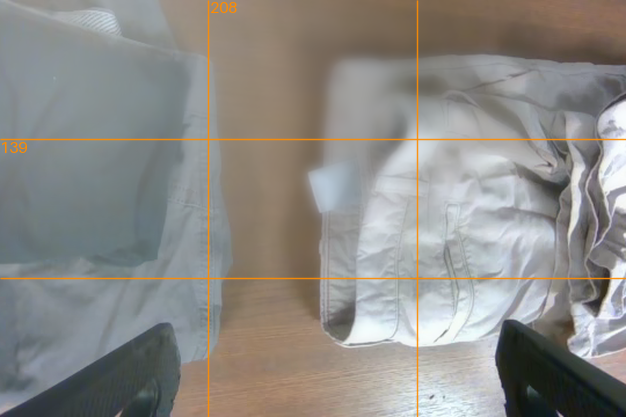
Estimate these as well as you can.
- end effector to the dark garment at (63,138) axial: 5.0 inches
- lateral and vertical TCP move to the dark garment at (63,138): Left 5.9 inches and up 0.7 inches
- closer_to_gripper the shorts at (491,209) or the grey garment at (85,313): The grey garment
